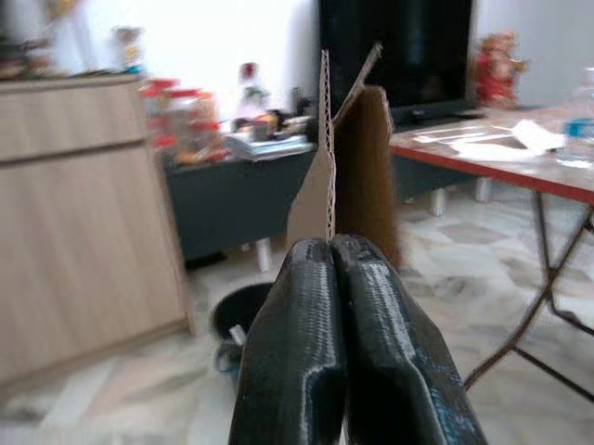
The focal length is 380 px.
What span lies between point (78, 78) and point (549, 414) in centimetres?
139.1

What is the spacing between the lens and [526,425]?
873mm

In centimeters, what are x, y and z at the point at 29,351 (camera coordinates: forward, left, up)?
(102.1, 73.5, -35.7)

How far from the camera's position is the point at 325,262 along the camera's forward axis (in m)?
0.075

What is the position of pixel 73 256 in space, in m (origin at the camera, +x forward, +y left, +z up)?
(1.012, 0.609, -0.095)

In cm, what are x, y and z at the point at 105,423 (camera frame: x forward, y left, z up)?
(101.3, 52.5, -54.8)

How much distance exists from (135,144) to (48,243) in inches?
13.45

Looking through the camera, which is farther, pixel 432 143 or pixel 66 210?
pixel 66 210

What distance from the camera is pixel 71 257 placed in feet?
3.314

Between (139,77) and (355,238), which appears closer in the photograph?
(355,238)

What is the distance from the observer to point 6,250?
933 millimetres

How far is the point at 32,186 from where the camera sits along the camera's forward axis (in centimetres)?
92.4

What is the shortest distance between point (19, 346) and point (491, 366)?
1.260 meters

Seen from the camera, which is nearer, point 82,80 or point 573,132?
point 573,132

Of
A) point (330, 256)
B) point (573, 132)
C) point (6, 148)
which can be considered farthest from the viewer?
point (6, 148)

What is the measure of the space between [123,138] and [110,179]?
0.377ft

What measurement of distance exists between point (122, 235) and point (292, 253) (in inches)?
43.32

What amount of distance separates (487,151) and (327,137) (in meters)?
0.573

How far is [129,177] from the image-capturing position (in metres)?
1.027

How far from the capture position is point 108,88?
943 millimetres

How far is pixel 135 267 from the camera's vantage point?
1.108 m

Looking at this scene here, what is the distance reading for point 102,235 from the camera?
1033mm

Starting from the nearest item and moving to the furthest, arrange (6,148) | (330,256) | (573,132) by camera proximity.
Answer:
(330,256) < (573,132) < (6,148)
